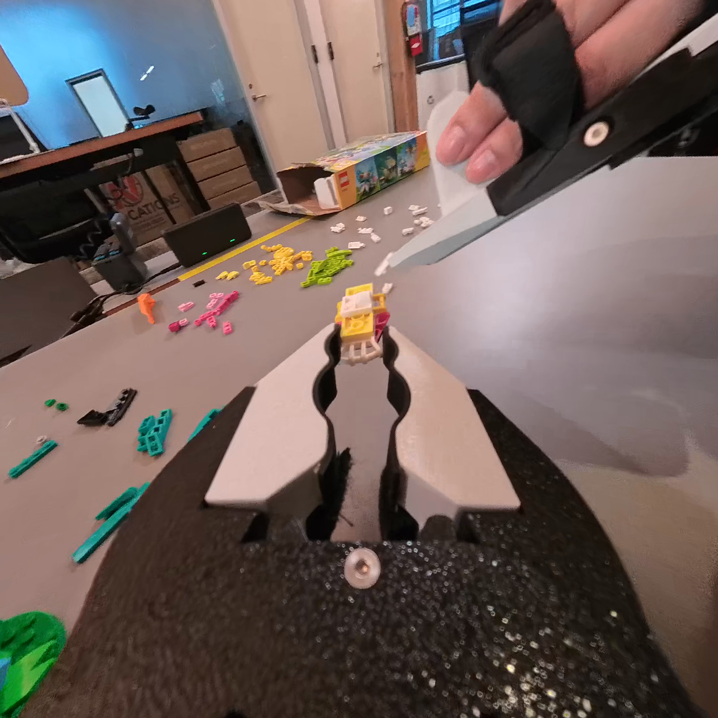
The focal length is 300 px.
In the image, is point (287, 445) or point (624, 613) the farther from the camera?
point (287, 445)

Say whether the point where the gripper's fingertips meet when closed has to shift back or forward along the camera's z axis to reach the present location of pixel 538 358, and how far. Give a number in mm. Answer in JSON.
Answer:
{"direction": "forward", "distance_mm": 58}

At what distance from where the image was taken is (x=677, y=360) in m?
0.186

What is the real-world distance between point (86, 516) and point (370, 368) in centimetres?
20.9

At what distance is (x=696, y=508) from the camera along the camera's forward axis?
13.2 centimetres

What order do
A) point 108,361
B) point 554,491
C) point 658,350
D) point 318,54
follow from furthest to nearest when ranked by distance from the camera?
point 318,54, point 108,361, point 658,350, point 554,491

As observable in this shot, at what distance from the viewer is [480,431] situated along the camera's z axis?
8.0cm

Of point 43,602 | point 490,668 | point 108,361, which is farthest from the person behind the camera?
point 108,361

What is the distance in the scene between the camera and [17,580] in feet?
0.556

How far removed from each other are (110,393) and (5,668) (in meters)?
0.198

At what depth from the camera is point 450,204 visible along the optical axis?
14.4cm

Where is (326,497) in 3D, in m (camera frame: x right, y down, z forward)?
(-0.018, 0.077, 0.169)

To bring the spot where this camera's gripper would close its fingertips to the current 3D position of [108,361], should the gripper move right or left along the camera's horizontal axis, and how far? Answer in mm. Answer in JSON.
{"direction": "left", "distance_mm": 268}

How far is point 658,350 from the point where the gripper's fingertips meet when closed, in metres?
0.198

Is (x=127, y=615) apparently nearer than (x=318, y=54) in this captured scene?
Yes

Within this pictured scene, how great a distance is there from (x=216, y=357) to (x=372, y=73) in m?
5.408

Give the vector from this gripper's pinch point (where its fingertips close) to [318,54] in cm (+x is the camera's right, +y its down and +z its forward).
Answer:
(-47.0, -350.4, 333.3)

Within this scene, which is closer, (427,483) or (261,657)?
(261,657)

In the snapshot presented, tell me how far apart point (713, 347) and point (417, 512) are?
9.47 inches

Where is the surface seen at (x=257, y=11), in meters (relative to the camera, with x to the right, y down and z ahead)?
(-1.031, -3.524, 3.058)

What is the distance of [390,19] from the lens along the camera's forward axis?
268.6 cm

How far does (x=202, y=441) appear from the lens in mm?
76

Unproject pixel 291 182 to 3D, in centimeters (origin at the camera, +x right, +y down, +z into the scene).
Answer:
(-13.4, -35.2, 60.1)

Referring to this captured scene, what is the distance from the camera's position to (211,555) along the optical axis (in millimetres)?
54

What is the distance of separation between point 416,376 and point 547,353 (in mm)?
159

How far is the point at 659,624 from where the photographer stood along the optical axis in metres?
0.110

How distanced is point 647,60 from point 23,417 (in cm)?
47.4
